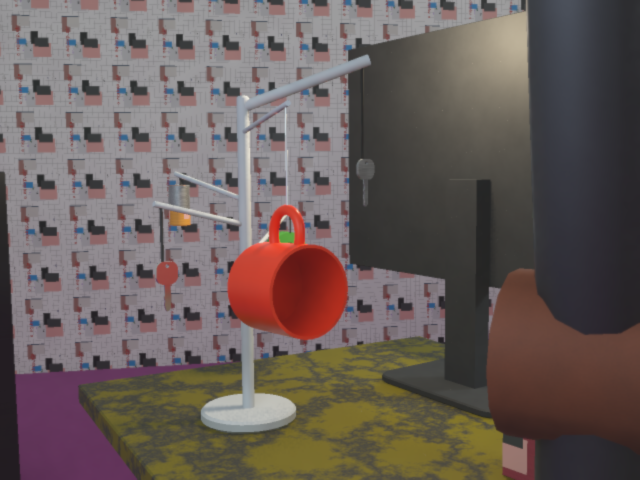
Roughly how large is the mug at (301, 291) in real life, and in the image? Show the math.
Actual size: about 11.2 cm
Edge pixels: (247, 248), (338, 320)
Size in pixels = sqrt((338 - 247)^2 + (320 - 248)^2) = 116 px
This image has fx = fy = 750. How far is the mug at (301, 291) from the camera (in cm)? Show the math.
Distance = focal length * actual size / size in pixels = 750 * 11.2 / 116 = 72.4 cm
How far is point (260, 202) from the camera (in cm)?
402.0
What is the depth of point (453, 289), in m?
0.996
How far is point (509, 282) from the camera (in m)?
0.391
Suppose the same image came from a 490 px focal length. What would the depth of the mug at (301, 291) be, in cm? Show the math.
Distance = focal length * actual size / size in pixels = 490 * 11.2 / 116 = 47.3 cm
